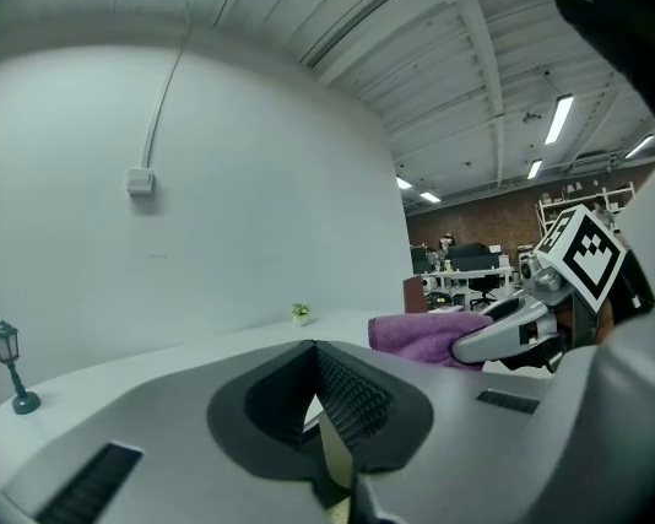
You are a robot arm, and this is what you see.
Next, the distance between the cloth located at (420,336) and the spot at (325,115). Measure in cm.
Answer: about 146 cm
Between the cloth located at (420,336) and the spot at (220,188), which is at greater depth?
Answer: the spot at (220,188)
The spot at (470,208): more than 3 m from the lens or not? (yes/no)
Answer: yes
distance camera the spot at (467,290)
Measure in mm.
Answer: about 3411 mm
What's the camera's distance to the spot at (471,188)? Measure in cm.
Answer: about 452 cm
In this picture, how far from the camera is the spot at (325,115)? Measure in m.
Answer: about 1.10 m
